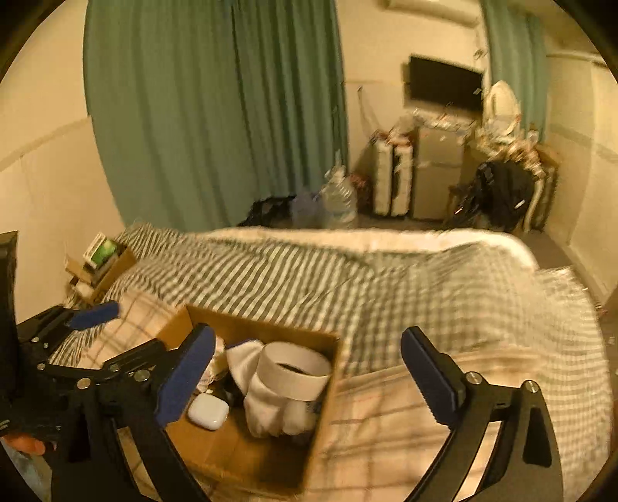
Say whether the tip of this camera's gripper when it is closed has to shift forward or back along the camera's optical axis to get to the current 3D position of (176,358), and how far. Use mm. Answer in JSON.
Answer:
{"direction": "back", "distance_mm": 53}

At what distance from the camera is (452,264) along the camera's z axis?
13.98 inches

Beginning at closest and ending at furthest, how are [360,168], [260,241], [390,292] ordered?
[390,292]
[260,241]
[360,168]

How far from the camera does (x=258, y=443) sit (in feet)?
0.725

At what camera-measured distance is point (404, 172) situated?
1604mm

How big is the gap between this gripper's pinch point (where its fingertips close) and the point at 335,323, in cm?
25.0

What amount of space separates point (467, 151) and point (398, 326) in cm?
197.6

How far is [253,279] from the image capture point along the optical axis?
17.54 inches

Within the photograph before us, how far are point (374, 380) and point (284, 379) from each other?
0.431 feet

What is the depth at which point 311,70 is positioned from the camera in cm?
162.8

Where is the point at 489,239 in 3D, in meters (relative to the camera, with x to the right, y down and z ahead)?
(0.562, -0.061, 0.582)

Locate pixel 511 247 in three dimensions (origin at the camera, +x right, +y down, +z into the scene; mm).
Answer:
(624, -35, 538)

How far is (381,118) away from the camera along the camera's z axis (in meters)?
1.743

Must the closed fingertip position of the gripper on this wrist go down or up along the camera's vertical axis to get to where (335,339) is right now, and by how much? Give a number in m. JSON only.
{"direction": "down", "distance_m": 0.056}

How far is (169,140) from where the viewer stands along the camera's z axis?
100.9 centimetres

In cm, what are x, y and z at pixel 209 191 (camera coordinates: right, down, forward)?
(-67.4, -45.9, 147.7)

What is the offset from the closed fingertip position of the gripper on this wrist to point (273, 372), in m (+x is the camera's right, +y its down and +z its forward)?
(-0.037, 0.079, 0.093)

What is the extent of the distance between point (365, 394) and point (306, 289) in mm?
220

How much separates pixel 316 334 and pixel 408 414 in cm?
14.8

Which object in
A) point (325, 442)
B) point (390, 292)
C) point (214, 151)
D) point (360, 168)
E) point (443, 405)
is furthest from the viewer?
point (360, 168)

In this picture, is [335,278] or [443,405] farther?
[335,278]

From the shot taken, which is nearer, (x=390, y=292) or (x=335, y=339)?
(x=335, y=339)

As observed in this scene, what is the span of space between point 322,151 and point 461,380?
88.96 inches

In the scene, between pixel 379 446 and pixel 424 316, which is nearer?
pixel 379 446

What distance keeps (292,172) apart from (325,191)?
75.3cm

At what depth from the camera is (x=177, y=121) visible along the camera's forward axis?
1.031 metres

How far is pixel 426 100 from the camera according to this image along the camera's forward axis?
5.002 feet
